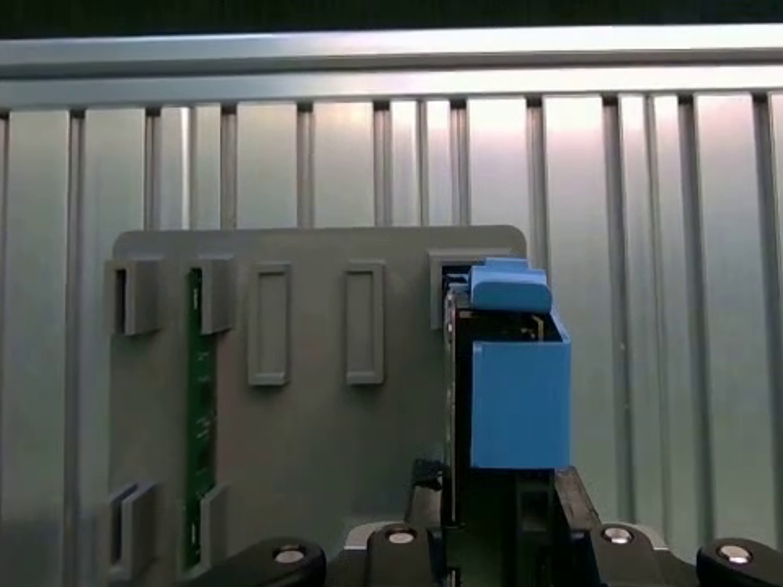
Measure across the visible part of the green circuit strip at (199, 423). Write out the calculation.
Physical size: about 13.4 cm
Edge pixels: (199, 271), (199, 561)
Size in the image = 561 - 271 = 290 px
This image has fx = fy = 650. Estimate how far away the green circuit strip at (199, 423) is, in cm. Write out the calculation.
Depth = focal length * physical size / size in the image = 650 * 13.4 / 290 = 30.0 cm
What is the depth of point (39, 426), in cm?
32.2
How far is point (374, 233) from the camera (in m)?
0.321
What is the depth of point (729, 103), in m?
0.339
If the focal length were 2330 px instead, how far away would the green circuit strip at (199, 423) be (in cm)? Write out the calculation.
Depth = focal length * physical size / size in the image = 2330 * 13.4 / 290 = 107.7 cm
